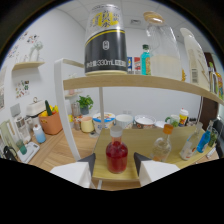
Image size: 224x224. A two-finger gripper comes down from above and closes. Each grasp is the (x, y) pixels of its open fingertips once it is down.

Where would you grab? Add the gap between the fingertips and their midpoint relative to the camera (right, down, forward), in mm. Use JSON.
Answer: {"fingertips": [[100, 146], [131, 143]], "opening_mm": 50, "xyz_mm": [7, 50, 128]}

